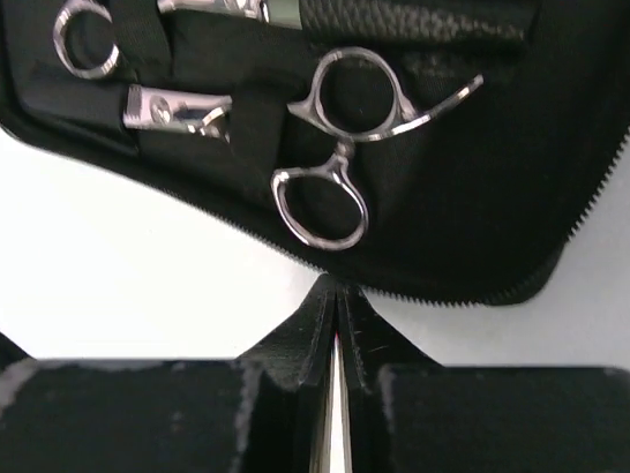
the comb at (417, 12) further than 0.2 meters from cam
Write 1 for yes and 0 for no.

0

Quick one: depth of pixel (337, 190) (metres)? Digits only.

0.137

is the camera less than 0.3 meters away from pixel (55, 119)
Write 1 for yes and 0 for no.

1

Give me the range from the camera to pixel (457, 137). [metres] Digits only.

0.116

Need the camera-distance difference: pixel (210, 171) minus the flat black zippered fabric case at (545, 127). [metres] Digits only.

0.053

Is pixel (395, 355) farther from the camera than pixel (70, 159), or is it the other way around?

pixel (70, 159)

